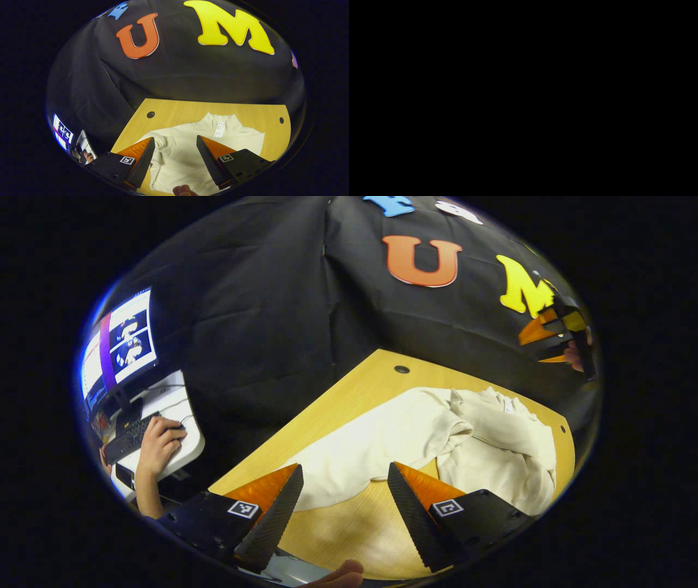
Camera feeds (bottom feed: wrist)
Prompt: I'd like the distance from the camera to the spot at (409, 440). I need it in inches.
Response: 11.5 inches

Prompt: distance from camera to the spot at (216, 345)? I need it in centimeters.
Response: 49.8 centimeters

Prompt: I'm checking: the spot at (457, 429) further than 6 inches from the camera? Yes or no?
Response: yes

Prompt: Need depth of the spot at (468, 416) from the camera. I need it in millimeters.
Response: 325 millimeters

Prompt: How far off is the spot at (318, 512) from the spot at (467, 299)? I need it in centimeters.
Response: 76.7 centimeters

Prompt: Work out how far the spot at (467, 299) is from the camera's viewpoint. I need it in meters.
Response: 0.415 meters

